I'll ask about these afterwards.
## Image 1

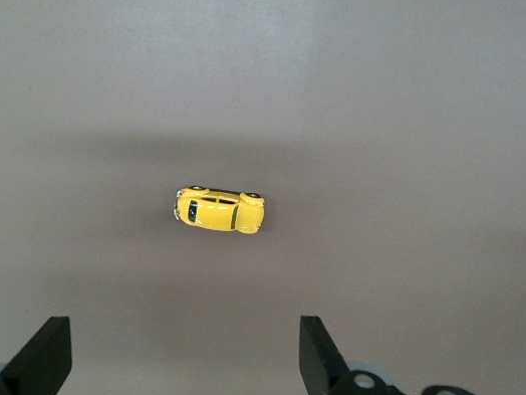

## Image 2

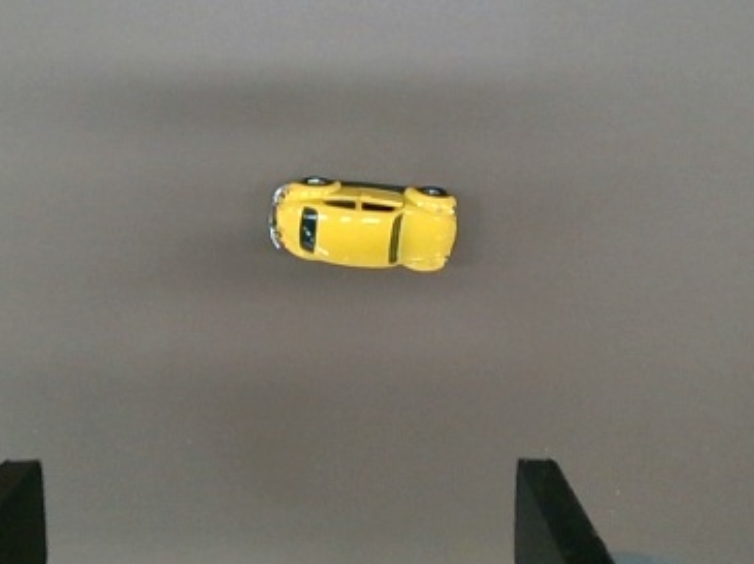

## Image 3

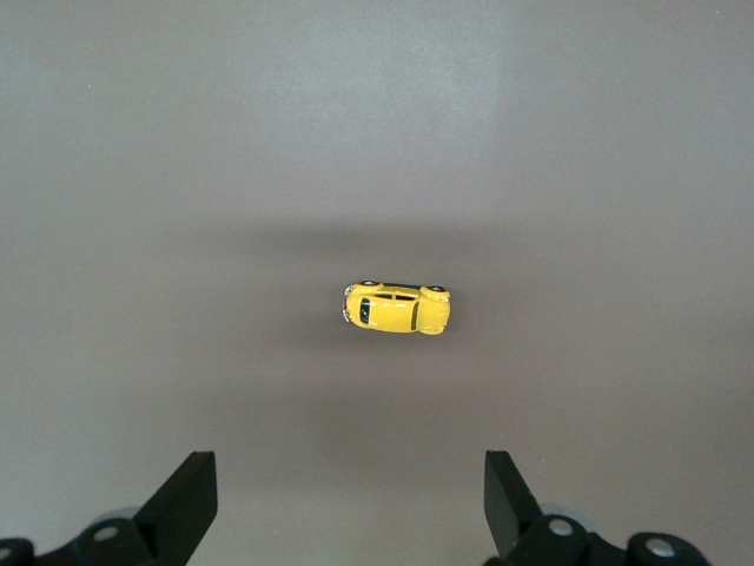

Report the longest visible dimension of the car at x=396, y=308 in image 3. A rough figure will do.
11cm
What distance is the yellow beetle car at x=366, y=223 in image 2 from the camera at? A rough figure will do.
45cm
